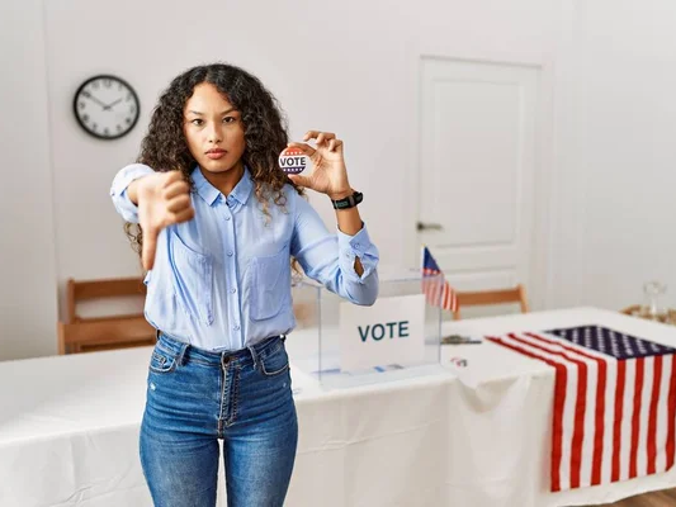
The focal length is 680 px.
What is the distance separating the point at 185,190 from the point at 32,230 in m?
2.67

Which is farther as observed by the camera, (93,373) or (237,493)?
(93,373)

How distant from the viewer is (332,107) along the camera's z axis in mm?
3930

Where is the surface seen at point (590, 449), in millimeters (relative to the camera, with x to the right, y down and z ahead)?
(830, 644, 2241)

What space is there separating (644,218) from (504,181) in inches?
36.0

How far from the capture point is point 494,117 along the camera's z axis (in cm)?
444

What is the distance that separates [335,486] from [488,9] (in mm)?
3354

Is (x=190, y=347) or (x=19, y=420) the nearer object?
(x=190, y=347)

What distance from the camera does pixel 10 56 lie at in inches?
124

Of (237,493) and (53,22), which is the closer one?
(237,493)

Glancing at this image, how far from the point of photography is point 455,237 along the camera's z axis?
4.40 meters

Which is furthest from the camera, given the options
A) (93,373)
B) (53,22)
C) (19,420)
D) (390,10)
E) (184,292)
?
(390,10)

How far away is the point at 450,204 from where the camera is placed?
435 cm

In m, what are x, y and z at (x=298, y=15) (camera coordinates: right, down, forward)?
(-0.22, -1.32, 3.79)

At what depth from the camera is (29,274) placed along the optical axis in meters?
3.28

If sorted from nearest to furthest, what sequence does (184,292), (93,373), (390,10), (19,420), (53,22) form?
1. (184,292)
2. (19,420)
3. (93,373)
4. (53,22)
5. (390,10)

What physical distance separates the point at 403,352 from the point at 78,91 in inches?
88.9

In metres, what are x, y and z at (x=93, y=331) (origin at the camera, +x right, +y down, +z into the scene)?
(-0.91, 0.29, 2.56)

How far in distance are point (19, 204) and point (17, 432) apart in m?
1.86

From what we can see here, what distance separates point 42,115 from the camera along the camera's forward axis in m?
3.22

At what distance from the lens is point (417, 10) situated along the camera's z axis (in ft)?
13.4

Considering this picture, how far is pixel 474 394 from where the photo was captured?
207 centimetres

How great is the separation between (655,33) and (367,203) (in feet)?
6.29
